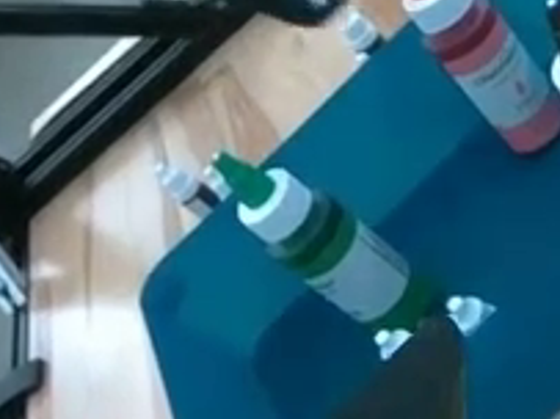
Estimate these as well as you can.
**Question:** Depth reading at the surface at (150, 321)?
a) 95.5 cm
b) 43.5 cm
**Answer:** b) 43.5 cm

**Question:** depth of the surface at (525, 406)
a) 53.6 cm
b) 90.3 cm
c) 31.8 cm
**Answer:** c) 31.8 cm

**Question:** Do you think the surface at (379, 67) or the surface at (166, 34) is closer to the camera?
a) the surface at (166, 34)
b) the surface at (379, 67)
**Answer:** b) the surface at (379, 67)

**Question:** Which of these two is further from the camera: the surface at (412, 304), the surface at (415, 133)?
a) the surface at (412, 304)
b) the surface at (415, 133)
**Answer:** b) the surface at (415, 133)

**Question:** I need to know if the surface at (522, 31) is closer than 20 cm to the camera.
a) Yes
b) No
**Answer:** b) No

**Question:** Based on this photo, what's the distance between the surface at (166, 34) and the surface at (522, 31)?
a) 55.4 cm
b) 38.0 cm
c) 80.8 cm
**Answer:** b) 38.0 cm

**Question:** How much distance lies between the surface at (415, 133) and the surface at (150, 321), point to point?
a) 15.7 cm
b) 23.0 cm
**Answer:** a) 15.7 cm

